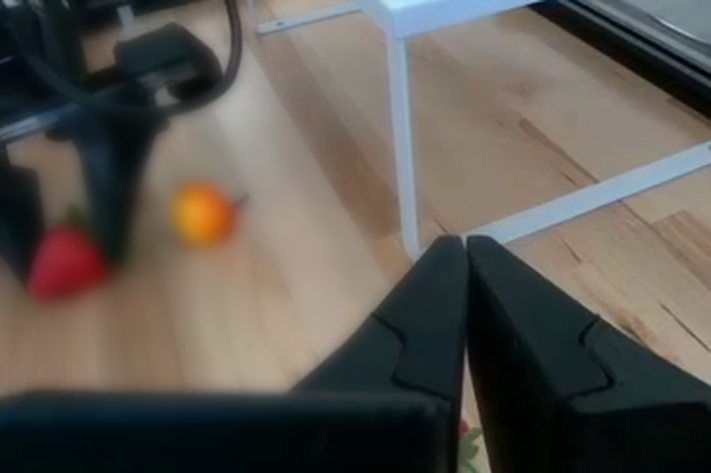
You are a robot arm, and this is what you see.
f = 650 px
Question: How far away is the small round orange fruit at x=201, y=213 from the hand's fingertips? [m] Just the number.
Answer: 0.245

